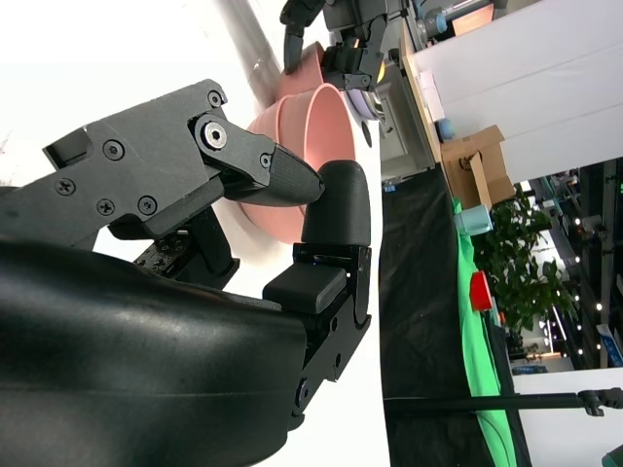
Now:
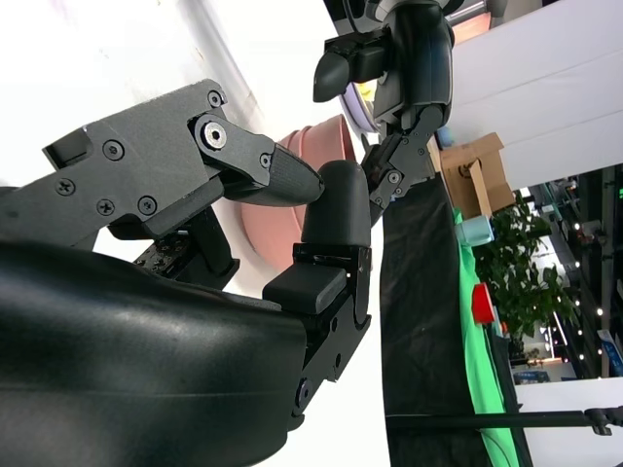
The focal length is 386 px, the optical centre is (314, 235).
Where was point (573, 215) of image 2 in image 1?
[574, 210]
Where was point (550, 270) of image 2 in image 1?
[550, 265]
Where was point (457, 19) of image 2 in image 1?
[459, 11]
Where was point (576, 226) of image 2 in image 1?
[577, 221]
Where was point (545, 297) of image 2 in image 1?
[544, 291]
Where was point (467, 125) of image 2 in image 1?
[469, 117]
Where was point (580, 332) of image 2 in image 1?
[579, 327]
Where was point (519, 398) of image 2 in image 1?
[516, 387]
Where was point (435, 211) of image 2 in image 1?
[435, 201]
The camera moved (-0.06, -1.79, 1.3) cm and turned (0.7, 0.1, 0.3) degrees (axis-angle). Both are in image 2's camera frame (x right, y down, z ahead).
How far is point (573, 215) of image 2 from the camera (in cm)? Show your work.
Same point in image 1: (574, 210)
Lens distortion: small
With the camera's turn undone = (574, 210) rotated by (-0.7, -0.1, -0.3) degrees = (573, 213)
Shift in y = 213 - 215 = -2 px, too small to triangulate
Depth by eye ~ 460.9 cm
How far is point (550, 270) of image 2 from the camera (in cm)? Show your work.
Same point in image 1: (550, 265)
Lens distortion: small
With the camera's turn undone = (550, 265) rotated by (-0.7, -0.1, -0.3) degrees = (549, 268)
Shift in y = 268 - 270 = -2 px, too small to triangulate
Depth by eye ~ 327.8 cm
